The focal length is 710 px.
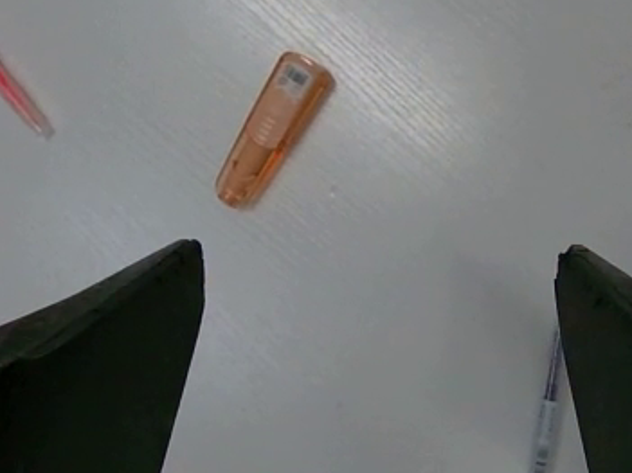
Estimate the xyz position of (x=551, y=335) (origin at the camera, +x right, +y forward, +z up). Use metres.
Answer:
(0.113, 0.334, -0.048)

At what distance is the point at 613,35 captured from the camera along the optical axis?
1.025 feet

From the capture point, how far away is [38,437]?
9.2 cm

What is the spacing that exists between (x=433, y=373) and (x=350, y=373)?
0.138 ft

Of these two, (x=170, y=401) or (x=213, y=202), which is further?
(x=213, y=202)

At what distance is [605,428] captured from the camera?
0.111 metres

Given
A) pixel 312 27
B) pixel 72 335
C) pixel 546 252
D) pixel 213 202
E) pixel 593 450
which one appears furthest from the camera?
pixel 213 202

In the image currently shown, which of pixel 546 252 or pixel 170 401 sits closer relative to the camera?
pixel 170 401

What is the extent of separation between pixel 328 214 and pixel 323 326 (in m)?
0.057

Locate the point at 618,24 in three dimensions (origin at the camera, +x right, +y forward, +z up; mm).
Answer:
(142, 311, 100)

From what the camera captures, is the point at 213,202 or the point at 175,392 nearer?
the point at 175,392

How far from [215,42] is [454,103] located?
0.131 metres

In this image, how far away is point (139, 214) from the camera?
0.393 m

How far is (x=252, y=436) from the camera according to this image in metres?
0.384

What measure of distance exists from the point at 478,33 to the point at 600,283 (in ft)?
0.804

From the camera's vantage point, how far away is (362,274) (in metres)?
0.359

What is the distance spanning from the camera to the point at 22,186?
1.358ft

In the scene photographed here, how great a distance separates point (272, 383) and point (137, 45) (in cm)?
19.3

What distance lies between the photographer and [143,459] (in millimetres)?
125

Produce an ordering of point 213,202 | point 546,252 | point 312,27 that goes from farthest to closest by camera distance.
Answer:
point 213,202, point 312,27, point 546,252

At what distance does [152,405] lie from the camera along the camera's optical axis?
5.06 inches

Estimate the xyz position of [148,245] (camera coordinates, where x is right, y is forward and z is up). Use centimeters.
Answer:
(-8.8, 39.3, -0.4)

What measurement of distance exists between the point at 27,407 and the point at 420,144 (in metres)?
0.277
